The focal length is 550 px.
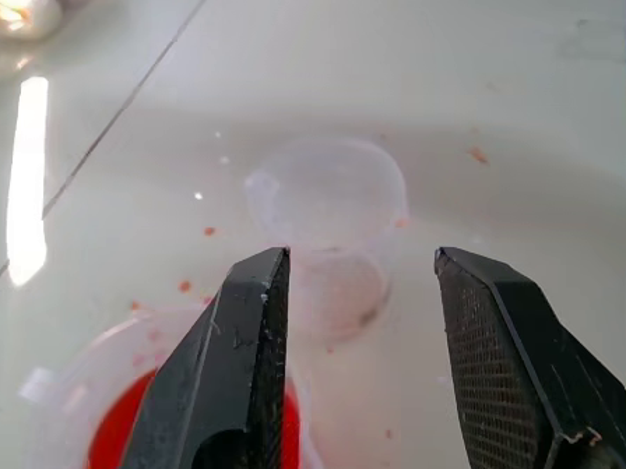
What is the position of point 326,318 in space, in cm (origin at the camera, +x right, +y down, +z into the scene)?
(0.6, 4.7, 30.9)

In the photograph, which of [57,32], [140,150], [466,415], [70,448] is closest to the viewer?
[466,415]

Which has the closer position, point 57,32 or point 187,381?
point 187,381

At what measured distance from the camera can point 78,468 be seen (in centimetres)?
21.0

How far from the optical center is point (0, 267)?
35.1cm

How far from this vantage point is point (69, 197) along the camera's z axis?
1.258 feet

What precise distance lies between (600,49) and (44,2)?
482mm

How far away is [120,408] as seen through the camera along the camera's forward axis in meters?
0.23

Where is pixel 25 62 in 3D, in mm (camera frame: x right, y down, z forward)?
(-257, -154, 480)

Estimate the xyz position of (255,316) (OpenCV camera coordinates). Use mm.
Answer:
(-8, 11, 74)

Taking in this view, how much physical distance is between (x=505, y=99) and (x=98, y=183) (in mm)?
308

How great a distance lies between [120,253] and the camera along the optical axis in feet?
1.15

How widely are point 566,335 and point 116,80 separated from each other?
1.509ft

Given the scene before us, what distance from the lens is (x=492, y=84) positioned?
16.85 inches

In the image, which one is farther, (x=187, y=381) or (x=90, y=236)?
(x=90, y=236)

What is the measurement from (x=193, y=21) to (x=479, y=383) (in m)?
0.50

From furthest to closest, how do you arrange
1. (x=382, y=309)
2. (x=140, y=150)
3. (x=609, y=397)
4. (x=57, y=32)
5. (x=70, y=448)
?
(x=57, y=32), (x=140, y=150), (x=382, y=309), (x=70, y=448), (x=609, y=397)

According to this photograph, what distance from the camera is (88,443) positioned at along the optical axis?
0.22m

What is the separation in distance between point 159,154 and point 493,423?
0.36 meters

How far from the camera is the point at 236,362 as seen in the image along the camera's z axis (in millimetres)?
67

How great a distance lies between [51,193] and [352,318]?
0.774ft

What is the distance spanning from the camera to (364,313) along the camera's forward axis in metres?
0.31

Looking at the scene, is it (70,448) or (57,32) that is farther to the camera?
(57,32)
